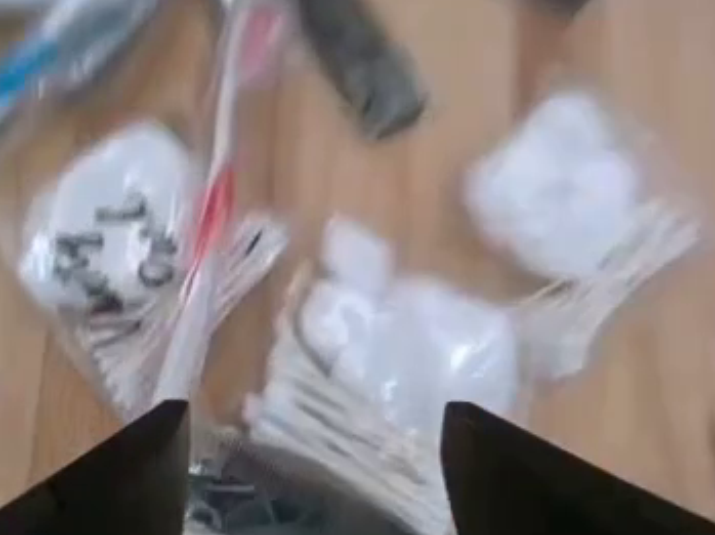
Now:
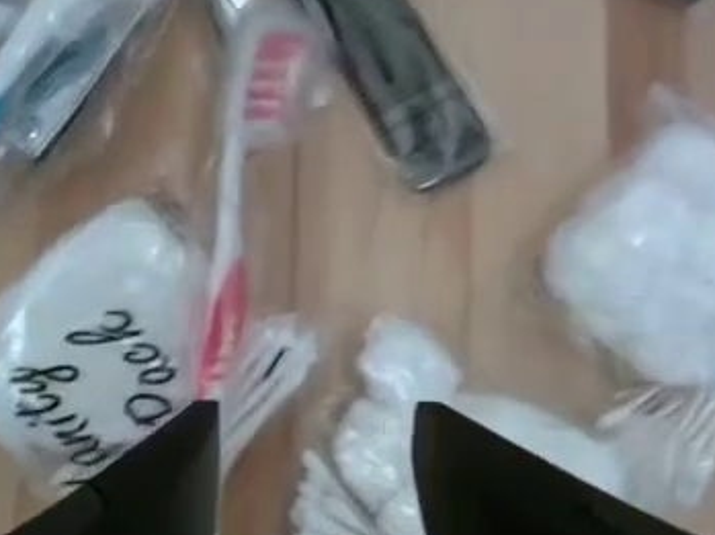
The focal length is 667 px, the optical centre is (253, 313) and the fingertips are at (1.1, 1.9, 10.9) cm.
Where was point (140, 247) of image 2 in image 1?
[154, 152]
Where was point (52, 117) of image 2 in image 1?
[90, 60]
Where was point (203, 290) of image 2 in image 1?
[202, 184]
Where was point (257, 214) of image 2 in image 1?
[243, 138]
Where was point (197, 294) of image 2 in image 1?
[197, 187]
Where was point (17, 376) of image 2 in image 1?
[55, 242]
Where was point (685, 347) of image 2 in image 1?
[568, 250]
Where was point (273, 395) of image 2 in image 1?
[252, 269]
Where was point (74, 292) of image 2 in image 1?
[102, 183]
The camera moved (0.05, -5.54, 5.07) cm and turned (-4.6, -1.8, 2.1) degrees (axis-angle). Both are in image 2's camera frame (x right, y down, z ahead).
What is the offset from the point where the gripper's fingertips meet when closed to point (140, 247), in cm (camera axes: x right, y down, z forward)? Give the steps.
Match in image 1: (154, 152)
Lens distortion: small
Without the rotation = (154, 152) rotated by (4.6, 1.8, -2.1) degrees = (166, 98)
Parallax in y = 98 − 247 = -149 px
Pixels from centre = 98 − 313 = -215 px
Depth = (focal length × move down − pixels from centre × move ahead) / parallax = (667 × (-5.54) − (-215) × 5.07) / (-149) = (-3695.18 − (-1090.05)) / (-149) = -2605.13 / (-149) = 17.5 cm
Right of the camera = (x − centre x) × depth / focal length = (140 − 253) × 17.5 / 667 = -3.0 cm
Down from the camera = (y − centre y) × depth / focal length = (247 − 313) × 17.5 / 667 = -1.7 cm
From the fingertips = (right, down, depth) − fingertips = (-3.0, -1.7, 17.5) − (1.1, 1.9, 10.9) = (-4.1, -3.6, 6.6) cm
Would closing now pinch that exact spot? no
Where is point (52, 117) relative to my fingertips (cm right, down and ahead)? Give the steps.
Match in image 1: (90, 60)
Lens distortion: small
Without the rotation = (90, 60) rotated by (4.6, 1.8, -2.1) degrees = (97, 5)
Parallax in y = 5 − 117 = -112 px
Pixels from centre = 5 − 313 = -308 px
Depth = (focal length × move down − pixels from centre × move ahead) / parallax = (667 × (-5.54) − (-308) × 5.07) / (-112) = (-3695.18 − (-1561.56)) / (-112) = -2133.62 / (-112) = 19.1 cm
Right of the camera = (x − centre x) × depth / focal length = (52 − 253) × 19.1 / 667 = -5.8 cm
Down from the camera = (y − centre y) × depth / focal length = (117 − 313) × 19.1 / 667 = -5.6 cm
From the fingertips = (right, down, depth) − fingertips = (-5.8, -5.6, 19.1) − (1.1, 1.9, 10.9) = (-6.9, -7.5, 8.2) cm
Would closing now pinch that exact spot? no
